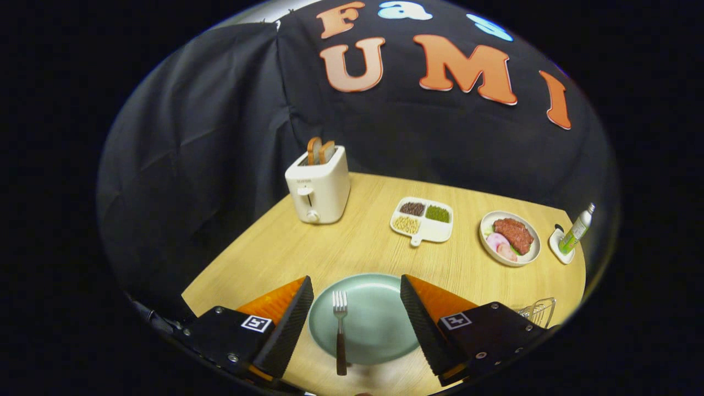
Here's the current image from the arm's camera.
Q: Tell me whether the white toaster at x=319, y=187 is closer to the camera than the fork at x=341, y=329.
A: No
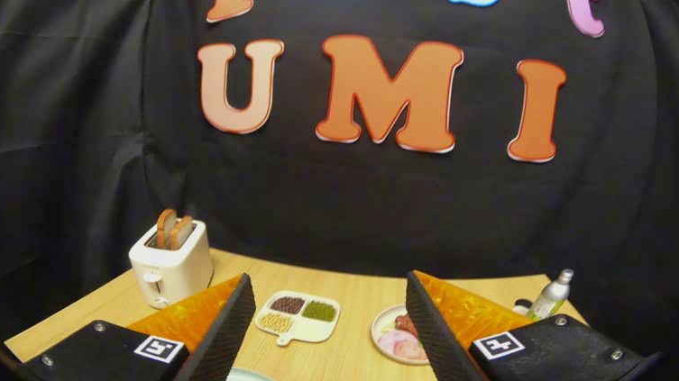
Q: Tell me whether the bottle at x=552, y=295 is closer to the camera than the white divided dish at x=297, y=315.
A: Yes
